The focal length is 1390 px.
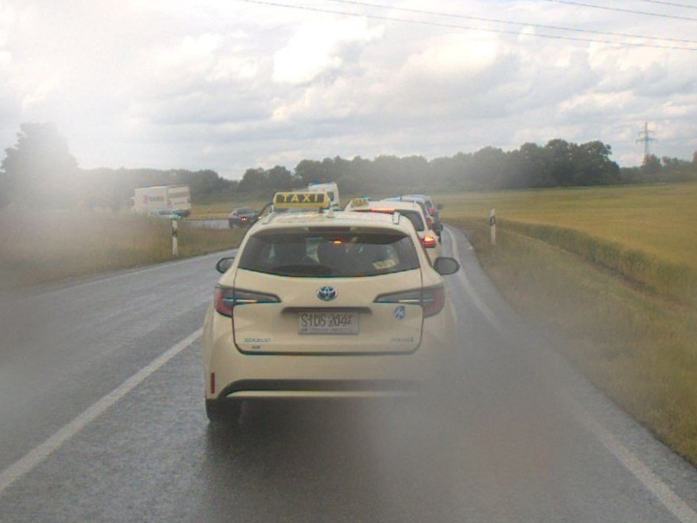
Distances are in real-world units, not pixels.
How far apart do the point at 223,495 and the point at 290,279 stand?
1.37 metres

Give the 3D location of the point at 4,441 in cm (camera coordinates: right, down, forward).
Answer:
(-219, 109, 889)

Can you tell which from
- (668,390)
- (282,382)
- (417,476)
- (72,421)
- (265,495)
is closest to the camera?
(265,495)

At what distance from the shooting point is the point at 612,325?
1677 cm

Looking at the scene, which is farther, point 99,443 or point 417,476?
point 99,443

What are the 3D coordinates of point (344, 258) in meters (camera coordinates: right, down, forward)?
(-0.03, -0.02, 9.37)

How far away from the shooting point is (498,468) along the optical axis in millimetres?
8643

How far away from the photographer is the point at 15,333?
16.9 meters

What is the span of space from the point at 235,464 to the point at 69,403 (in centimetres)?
292

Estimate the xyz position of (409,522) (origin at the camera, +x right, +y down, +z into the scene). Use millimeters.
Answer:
(380, 1543, 8689)

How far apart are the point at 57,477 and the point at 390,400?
6.91 ft

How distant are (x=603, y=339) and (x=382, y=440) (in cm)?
722

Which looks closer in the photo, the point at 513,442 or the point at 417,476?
the point at 417,476

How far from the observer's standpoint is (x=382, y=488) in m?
7.72

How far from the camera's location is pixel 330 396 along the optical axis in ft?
28.9

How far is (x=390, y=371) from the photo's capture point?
8.70 meters

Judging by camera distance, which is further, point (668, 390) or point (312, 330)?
point (668, 390)

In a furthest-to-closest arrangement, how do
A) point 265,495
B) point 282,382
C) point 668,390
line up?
1. point 668,390
2. point 282,382
3. point 265,495

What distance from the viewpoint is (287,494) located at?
8.27 metres

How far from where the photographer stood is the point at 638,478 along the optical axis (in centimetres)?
787

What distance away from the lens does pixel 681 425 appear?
32.0 ft

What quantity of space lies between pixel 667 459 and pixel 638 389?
96.9 inches

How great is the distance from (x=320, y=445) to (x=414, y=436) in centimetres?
67
